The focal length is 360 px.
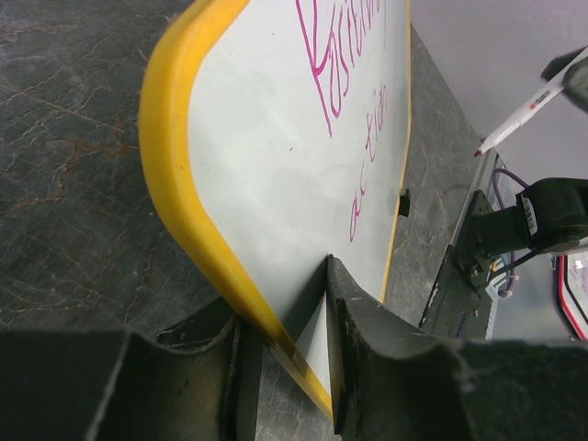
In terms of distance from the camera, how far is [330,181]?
0.14m

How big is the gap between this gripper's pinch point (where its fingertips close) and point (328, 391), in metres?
0.06

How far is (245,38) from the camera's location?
75mm

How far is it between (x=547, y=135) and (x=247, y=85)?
2.619ft

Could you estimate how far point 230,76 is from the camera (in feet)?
0.23

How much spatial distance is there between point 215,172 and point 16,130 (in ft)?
0.62

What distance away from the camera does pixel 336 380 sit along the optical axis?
0.10m

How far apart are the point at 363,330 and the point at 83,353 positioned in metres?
0.06

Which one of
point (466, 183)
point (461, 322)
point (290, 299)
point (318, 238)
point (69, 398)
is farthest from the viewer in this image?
point (466, 183)

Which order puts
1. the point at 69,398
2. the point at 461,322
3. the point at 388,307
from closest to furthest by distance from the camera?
1. the point at 69,398
2. the point at 388,307
3. the point at 461,322

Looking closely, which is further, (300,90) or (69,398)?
(300,90)

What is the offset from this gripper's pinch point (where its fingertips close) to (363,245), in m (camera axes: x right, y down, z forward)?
(0.040, -0.005, 0.067)

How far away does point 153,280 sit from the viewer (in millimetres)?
215

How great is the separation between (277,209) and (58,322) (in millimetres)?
150

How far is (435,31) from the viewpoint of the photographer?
2.207ft

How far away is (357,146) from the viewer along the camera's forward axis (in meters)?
0.18

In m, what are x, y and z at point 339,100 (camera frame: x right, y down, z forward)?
(0.016, -0.049, 0.145)

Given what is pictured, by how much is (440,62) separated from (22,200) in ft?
2.38

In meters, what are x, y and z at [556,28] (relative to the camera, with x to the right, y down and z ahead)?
(0.426, -0.320, 0.593)

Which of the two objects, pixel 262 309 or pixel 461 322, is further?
pixel 461 322

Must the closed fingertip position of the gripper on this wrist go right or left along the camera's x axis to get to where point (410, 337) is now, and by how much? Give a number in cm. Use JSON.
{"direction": "right", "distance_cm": 2.6}

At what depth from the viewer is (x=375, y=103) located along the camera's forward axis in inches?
8.59

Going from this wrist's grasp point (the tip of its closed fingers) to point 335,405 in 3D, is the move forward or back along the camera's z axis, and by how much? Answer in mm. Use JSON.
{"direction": "back", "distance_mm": 49}

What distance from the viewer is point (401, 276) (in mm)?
389

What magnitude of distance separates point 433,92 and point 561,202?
292 mm

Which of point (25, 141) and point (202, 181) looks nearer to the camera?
point (202, 181)

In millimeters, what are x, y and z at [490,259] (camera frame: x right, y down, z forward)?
(278, 56, 523)
